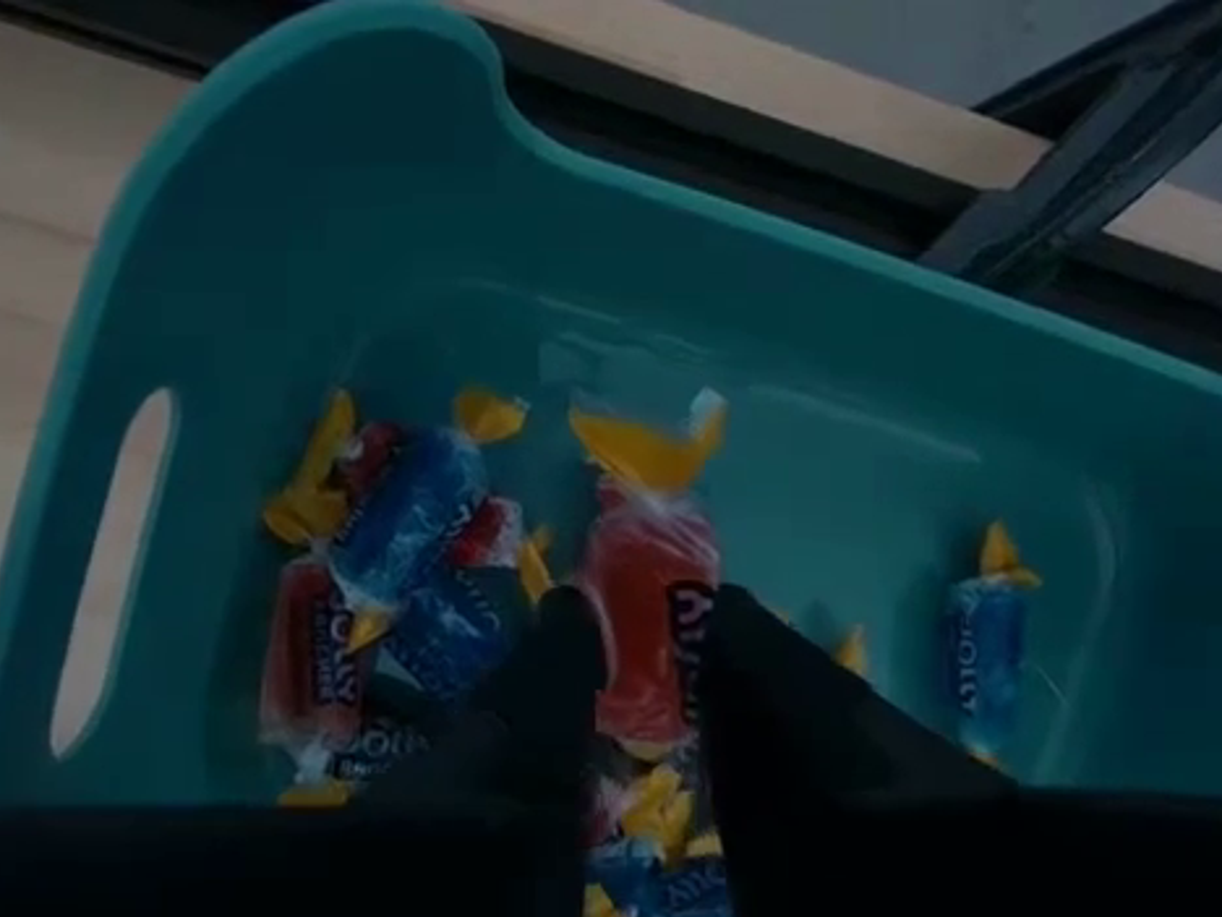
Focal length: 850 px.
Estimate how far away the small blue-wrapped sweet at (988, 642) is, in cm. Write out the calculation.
Actual size ≈ 1.5 cm
Endpoints: (943, 634), (1022, 648)
Size in pixels = √((1022 - 943)² + (648 - 634)²) = 80 px
Depth = focal length · actual size / size in pixels = 850 · 1.5 / 80 = 15.9 cm
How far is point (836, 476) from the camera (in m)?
0.173
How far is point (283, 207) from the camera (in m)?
0.105
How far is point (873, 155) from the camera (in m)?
0.154
